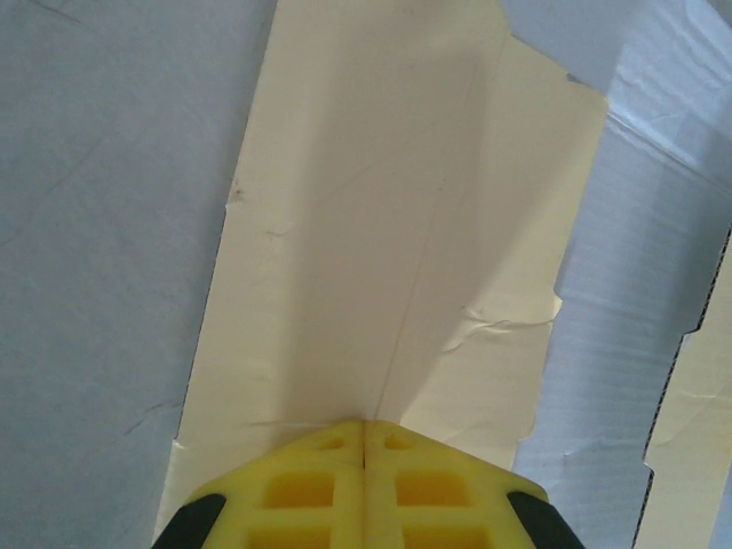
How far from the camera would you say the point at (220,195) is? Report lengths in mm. 72 mm.
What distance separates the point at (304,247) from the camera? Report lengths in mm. Roughly 76 mm.
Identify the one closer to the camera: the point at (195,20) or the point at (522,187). Pretty sure it's the point at (195,20).
